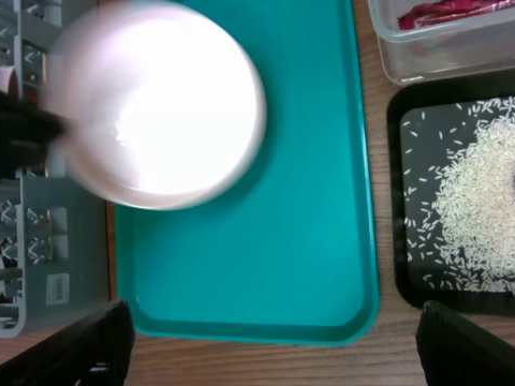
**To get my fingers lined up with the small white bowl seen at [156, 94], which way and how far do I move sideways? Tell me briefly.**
That's 11.8 cm left.

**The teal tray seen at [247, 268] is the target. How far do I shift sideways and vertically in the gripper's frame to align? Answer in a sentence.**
It's 3.0 cm left and 15.9 cm down in the gripper's frame.

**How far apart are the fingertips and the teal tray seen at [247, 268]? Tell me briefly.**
About 28.4 cm straight-line.

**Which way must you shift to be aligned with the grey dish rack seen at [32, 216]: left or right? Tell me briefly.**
Left, that's it.

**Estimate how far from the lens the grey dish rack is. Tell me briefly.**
Somewhere near 36.6 cm.

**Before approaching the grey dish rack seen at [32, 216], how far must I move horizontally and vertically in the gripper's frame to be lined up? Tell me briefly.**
Shift 25.7 cm left and 10.5 cm down.

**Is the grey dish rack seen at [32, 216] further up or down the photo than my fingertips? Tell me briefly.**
The grey dish rack seen at [32, 216] is further up in the photo.

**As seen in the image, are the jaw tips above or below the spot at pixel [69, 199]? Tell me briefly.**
In the image, the jaw tips are below the spot at pixel [69, 199].

